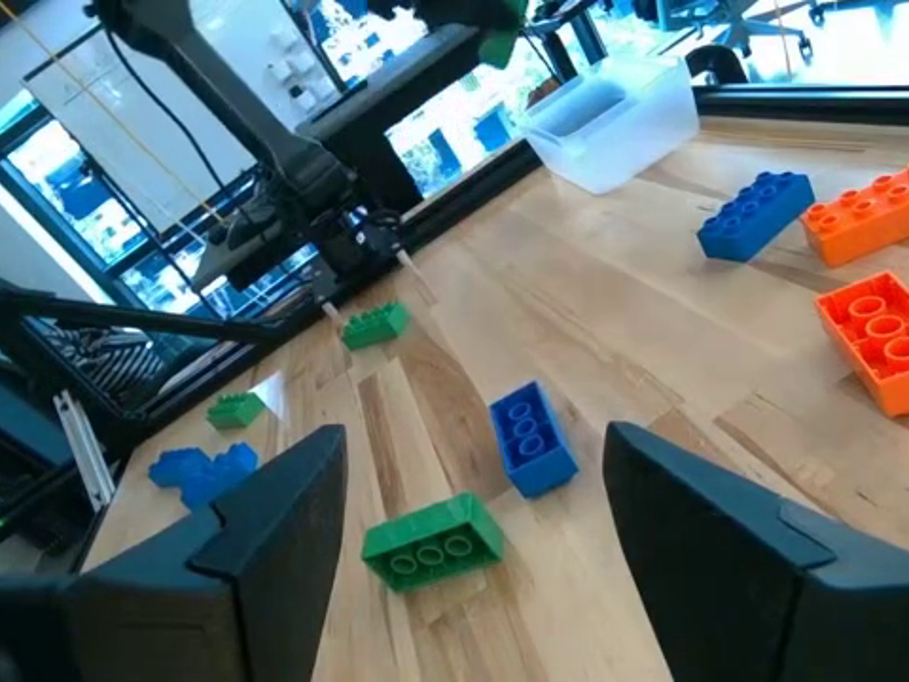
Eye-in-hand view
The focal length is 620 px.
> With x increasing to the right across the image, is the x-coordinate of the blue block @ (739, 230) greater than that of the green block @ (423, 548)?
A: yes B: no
A
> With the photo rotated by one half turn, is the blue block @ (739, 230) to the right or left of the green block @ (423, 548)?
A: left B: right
A
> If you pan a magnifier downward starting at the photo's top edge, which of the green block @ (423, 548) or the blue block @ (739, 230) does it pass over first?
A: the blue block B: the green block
A
